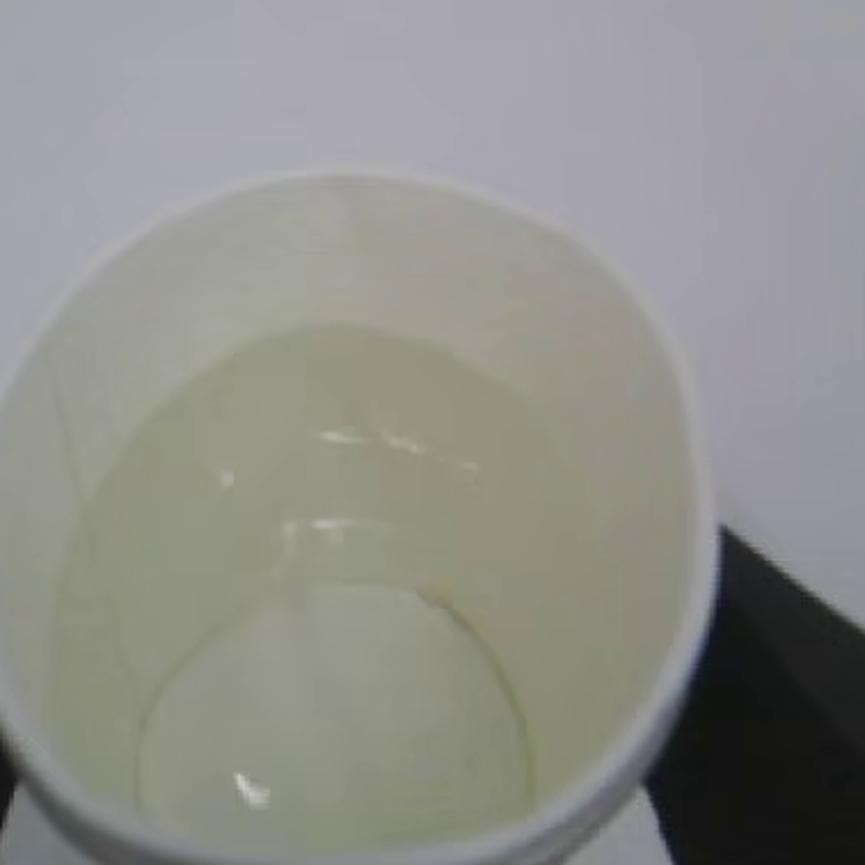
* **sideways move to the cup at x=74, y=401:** Left: 0.026 meters.
